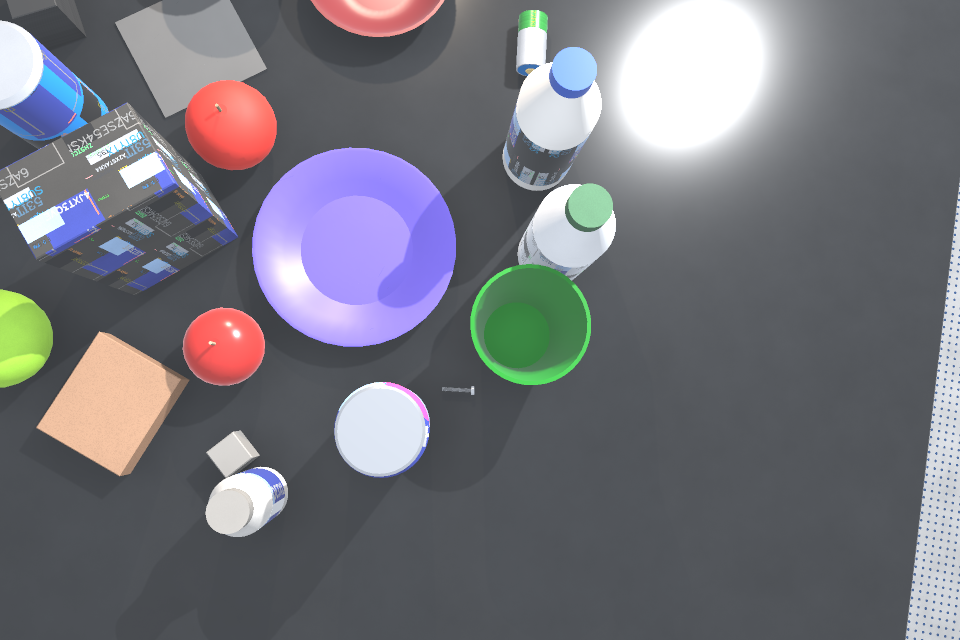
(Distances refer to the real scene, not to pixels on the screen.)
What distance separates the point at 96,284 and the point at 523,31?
42.7 centimetres

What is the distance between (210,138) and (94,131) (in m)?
0.115

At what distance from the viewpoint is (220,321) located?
58.2 centimetres

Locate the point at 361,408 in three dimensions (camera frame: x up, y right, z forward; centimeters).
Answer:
(-5.8, -7.8, 49.1)

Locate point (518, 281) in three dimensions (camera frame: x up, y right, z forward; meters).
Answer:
(0.030, 0.030, 0.590)

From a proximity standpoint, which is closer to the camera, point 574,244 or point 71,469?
point 574,244

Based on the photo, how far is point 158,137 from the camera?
531 mm

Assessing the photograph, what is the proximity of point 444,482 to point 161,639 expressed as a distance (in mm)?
259

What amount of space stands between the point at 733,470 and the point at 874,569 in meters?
0.149

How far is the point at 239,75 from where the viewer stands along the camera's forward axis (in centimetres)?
65.7

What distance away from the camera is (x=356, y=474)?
2.063 feet

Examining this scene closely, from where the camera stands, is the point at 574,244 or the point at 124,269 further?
the point at 124,269

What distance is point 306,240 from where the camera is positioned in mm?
644

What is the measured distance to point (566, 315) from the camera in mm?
599

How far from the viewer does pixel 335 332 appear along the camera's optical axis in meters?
0.623

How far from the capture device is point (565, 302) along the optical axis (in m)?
0.590
